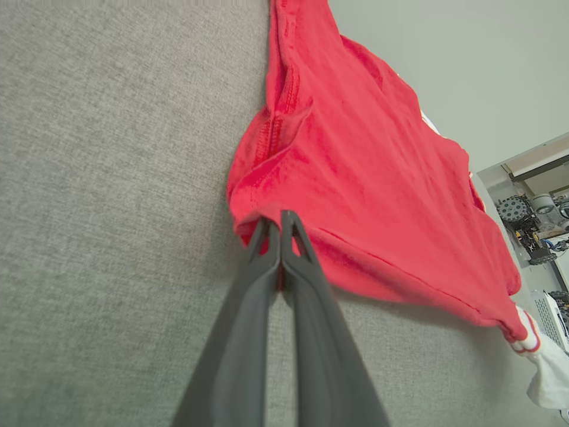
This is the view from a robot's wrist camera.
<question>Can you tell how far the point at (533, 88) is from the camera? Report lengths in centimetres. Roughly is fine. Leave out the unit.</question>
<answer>82</answer>
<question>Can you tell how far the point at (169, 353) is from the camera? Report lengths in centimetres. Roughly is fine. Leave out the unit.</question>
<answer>11</answer>
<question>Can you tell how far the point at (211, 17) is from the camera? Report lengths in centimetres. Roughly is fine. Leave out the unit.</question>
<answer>18</answer>
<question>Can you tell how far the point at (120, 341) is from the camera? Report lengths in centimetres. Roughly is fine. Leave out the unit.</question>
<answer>10</answer>
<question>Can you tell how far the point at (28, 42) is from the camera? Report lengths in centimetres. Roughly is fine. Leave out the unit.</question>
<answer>10</answer>
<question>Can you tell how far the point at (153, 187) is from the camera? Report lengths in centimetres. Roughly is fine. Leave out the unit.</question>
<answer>12</answer>
